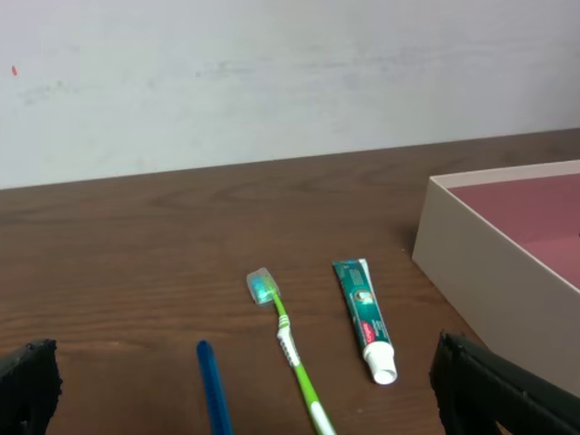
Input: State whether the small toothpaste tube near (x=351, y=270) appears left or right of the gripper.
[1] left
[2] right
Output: [2]
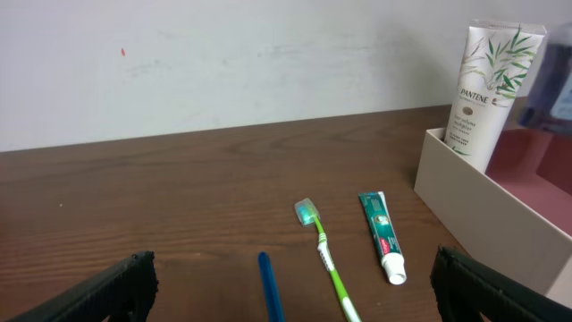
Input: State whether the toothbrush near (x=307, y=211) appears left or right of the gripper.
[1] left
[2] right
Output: [2]
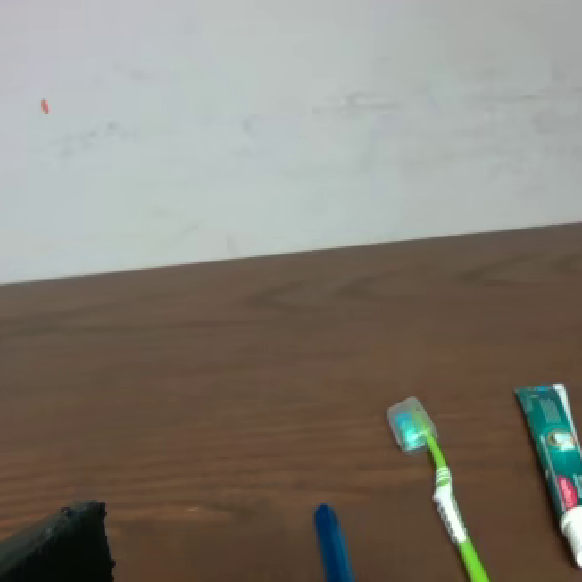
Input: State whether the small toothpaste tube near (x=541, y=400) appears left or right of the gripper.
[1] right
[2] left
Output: [1]
